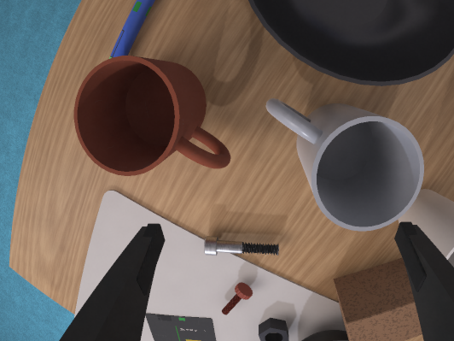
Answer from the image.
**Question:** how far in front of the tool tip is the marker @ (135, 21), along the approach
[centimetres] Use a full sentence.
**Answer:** The forward distance from the fingertips along the gripper's axis to the marker @ (135, 21) is 16.8 cm.

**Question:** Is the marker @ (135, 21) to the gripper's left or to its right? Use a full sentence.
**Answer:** The lateral correction needed for the marker @ (135, 21) is to the left.

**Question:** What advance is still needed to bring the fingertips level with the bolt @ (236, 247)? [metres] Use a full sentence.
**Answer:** In the gripper's forward direction, the gap from the tips to the bolt @ (236, 247) measures 0.116 m.

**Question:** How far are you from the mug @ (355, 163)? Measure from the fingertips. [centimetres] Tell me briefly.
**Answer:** Straight-line range from the fingertips to the mug @ (355, 163): 17.2 cm.

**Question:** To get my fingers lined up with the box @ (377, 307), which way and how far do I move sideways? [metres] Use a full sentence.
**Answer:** For the fingers to line up with the box @ (377, 307), the hand should shift 0.093 m to the right.

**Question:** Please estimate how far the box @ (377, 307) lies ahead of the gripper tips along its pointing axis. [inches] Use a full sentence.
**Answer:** The approach-axis offset between the TCP and the box @ (377, 307) is 2.5 in.

